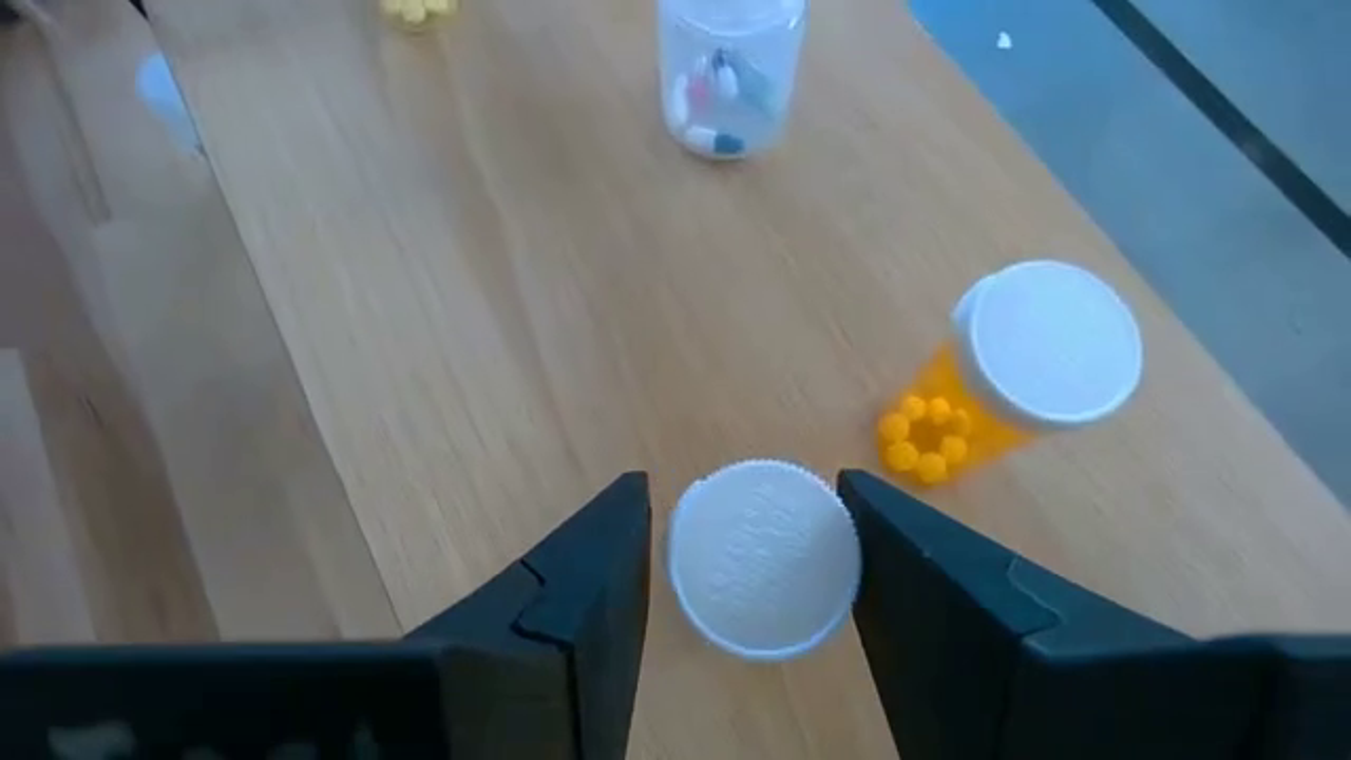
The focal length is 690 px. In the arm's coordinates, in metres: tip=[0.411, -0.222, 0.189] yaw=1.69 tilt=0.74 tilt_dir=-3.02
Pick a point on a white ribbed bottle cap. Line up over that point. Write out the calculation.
White ribbed bottle cap: pixel (763, 554)
Spot straight below the gripper: (755, 495)
Offset right in the picture ~ 0.000 m
Offset up in the picture ~ -0.011 m
Picture right, in the arm's axes = (cos(yaw), sin(yaw)) = (cos(1.69), sin(1.69)) = (-0.119, 0.993)
Picture up, in the arm's axes = (-sin(yaw), cos(yaw)) = (-0.993, -0.119)
Move = offset right * picture right + offset up * picture up = 0.000 * (-0.119, 0.993) + (-0.011) * (-0.993, -0.119) = (0.011, 0.001) m
Goal = tip + move = (0.411, -0.222) + (0.011, 0.001) = (0.422, -0.221) m
Distance to move = sqrt(0.011**2 + 0.001**2) = 0.011 m
Already lined up (within 0.02 m)? 0.011 < 0.02, so yes
